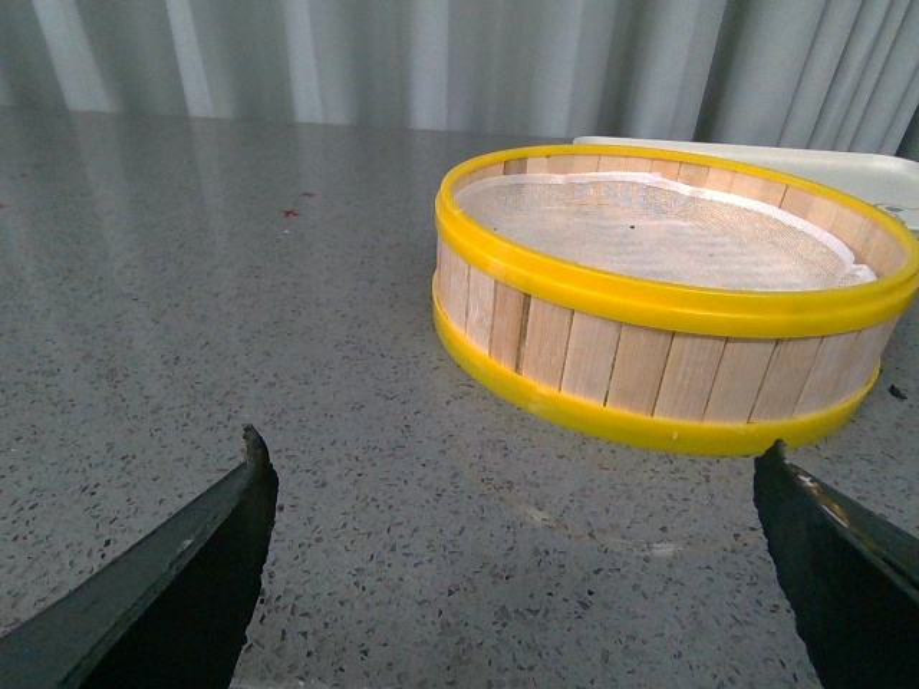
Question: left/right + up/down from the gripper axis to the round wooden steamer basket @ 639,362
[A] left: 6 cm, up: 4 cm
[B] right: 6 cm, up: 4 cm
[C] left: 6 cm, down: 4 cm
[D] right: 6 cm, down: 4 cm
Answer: D

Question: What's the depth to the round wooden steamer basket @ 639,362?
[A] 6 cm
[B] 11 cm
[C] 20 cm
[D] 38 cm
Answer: C

